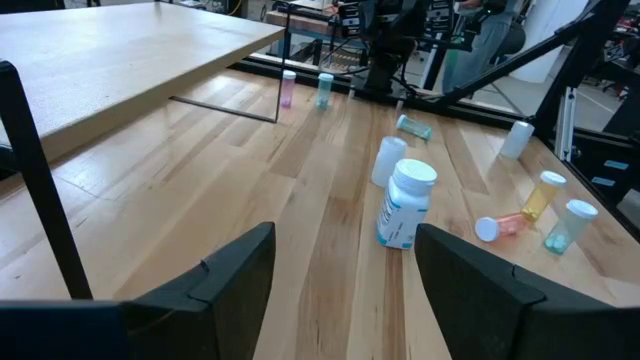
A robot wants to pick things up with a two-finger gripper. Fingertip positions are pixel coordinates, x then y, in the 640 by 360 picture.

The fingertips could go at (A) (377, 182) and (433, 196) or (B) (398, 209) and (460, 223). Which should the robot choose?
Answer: A

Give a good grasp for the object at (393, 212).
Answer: [[377, 192], [435, 201]]

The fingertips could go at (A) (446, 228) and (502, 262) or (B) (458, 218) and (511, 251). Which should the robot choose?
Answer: B

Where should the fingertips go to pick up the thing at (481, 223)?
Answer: [[466, 226], [503, 241]]

